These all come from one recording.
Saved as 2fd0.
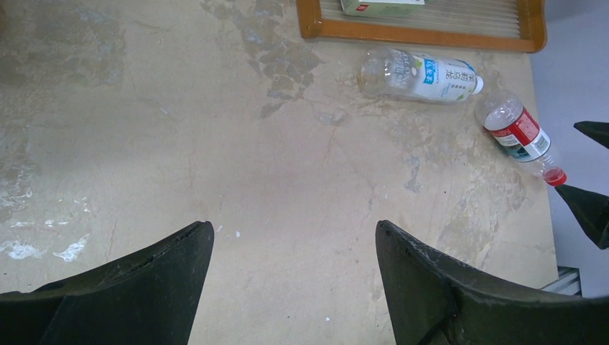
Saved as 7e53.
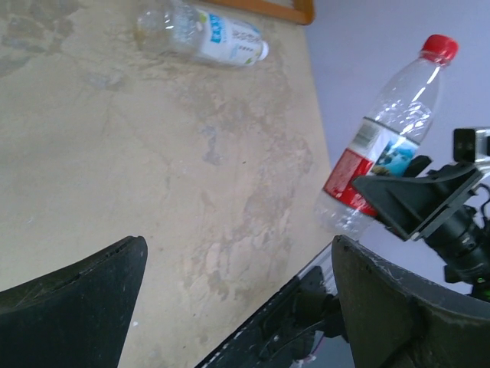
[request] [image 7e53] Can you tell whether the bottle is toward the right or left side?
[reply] right
